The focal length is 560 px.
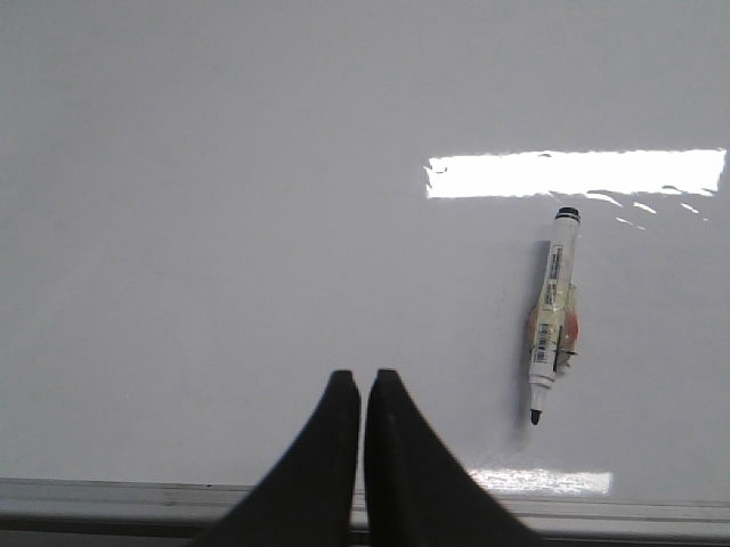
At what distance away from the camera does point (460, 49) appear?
440 mm

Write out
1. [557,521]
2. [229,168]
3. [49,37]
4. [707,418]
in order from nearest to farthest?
1. [557,521]
2. [707,418]
3. [229,168]
4. [49,37]

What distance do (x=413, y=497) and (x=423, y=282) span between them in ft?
0.973

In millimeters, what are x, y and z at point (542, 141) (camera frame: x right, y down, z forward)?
(128, -79, 409)

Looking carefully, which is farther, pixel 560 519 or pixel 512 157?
pixel 512 157

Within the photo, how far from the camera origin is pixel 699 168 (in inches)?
15.83

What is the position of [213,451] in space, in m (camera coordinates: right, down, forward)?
(-0.086, 0.115, 0.322)

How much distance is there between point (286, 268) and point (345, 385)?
0.869 feet

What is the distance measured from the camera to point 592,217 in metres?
0.386

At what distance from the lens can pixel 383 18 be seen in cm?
45.0

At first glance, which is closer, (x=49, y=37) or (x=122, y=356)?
(x=122, y=356)

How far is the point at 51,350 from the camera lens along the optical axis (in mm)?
343

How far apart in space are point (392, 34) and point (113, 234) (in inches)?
10.09

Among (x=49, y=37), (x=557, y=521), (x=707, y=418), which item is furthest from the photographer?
(x=49, y=37)

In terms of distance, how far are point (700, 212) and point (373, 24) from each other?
277 mm

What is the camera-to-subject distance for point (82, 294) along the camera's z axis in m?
0.358

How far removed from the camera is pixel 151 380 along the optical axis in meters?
0.337

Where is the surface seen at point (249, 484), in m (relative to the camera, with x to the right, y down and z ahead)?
(-0.065, 0.131, 0.316)

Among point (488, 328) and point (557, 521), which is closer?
point (557, 521)

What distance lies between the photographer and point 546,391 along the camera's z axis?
12.65 inches

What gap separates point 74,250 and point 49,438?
4.61 inches

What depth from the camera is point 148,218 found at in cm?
38.0

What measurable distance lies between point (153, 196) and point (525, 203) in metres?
0.256
